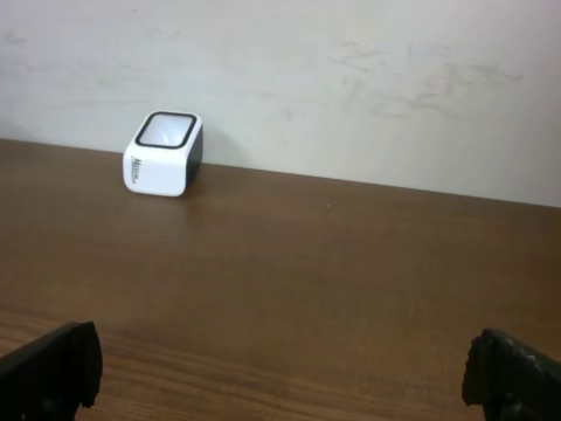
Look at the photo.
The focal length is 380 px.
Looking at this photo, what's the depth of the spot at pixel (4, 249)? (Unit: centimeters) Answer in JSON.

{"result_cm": 40}

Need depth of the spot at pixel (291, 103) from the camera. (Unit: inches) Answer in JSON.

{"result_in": 23}

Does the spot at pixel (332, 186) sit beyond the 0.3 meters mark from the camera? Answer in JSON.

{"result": true}

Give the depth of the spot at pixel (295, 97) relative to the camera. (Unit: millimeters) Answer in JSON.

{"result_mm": 567}

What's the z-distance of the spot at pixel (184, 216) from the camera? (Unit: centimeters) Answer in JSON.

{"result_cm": 48}

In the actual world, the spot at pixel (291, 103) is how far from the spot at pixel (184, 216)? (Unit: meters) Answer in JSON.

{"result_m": 0.24}

